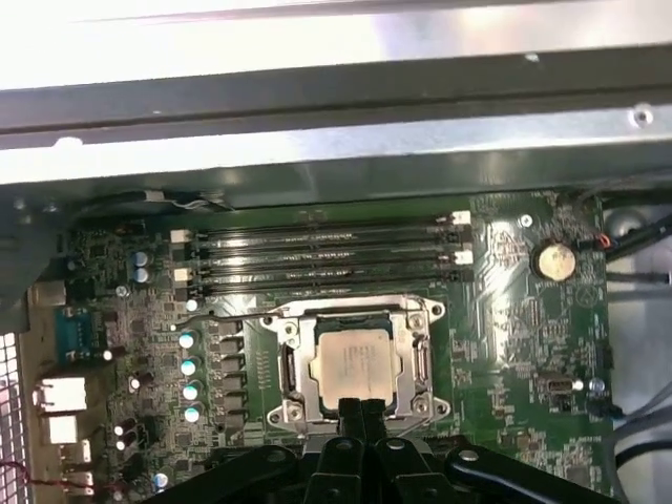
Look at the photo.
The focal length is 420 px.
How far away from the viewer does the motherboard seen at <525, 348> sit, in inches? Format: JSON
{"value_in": 9.1}
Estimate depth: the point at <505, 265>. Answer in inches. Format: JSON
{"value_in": 9.1}
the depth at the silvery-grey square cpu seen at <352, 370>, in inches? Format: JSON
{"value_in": 8.9}
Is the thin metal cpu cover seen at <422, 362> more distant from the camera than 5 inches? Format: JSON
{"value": true}
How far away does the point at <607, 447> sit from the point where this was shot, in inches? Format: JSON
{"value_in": 8.7}
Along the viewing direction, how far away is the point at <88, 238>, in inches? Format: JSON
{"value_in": 9.2}
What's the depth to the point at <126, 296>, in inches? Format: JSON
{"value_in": 9.2}
